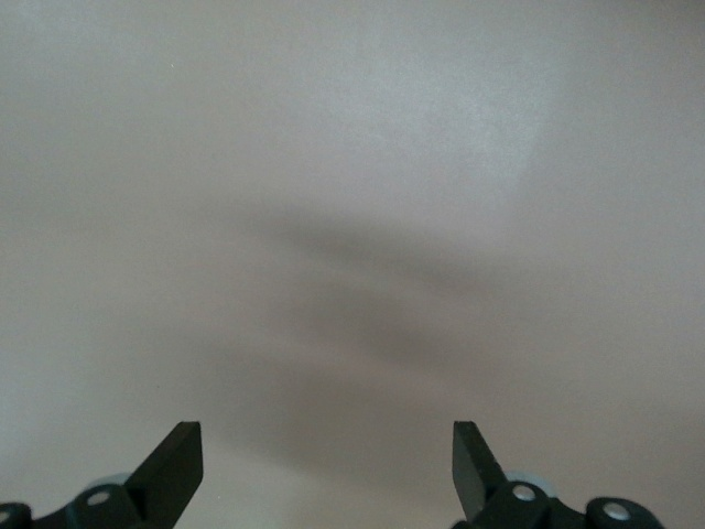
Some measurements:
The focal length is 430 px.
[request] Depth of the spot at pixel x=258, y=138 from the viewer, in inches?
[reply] Approximately 18.0 inches.
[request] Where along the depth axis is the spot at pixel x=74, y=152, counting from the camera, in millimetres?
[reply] The spot at pixel x=74, y=152 sits about 484 millimetres away.
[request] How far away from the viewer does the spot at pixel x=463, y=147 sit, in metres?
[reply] 0.433 metres, roughly.
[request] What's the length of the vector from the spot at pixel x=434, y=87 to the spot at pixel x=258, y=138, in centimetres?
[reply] 19.0 centimetres
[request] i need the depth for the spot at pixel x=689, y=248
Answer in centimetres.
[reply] The depth is 42.8 centimetres.
